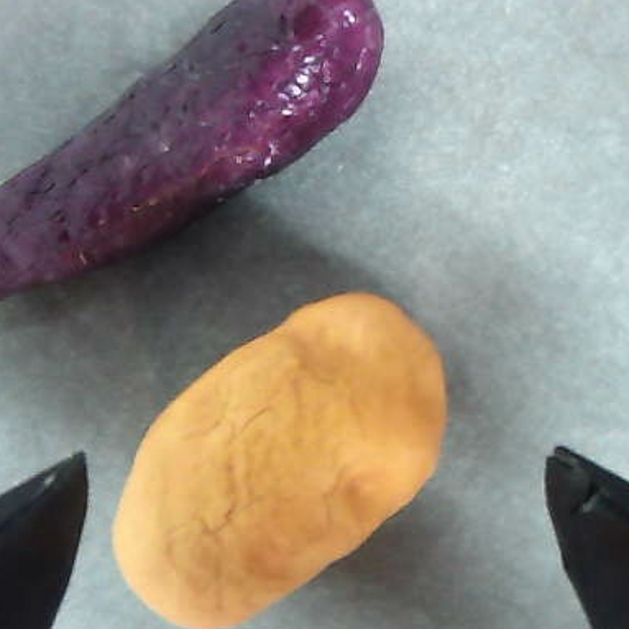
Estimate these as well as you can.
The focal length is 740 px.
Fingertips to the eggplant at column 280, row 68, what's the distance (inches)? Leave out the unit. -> 4.3
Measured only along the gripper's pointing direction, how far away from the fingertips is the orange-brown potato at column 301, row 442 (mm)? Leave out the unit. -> 30
